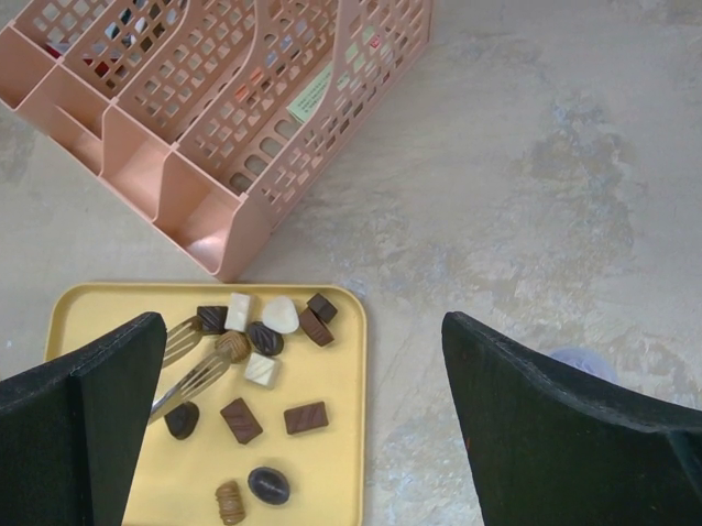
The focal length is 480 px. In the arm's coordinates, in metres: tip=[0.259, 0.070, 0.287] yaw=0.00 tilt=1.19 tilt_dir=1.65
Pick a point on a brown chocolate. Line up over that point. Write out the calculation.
Brown chocolate: at (316, 329)
Where the gripper would land: (363, 379)
Error right in the image ≈ -0.037 m
Error up in the image ≈ 0.041 m
Image right, in the arm's axes = (cos(yaw), sin(yaw)) = (cos(0.00), sin(0.00)) = (1.000, 0.000)
Image up, in the arm's axes = (-sin(yaw), cos(yaw)) = (0.000, 1.000)
Move = error right · image right + error up · image up = -0.037 · (1.000, 0.000) + 0.041 · (0.000, 1.000) = (-0.037, 0.041) m
New position = tip + move = (0.259, 0.070) + (-0.037, 0.041) = (0.222, 0.111) m
Distance to move = √((-0.037)² + 0.041²) = 0.055 m
Lined up before the move (within 0.02 m)? 0.055 ≥ 0.02, so no
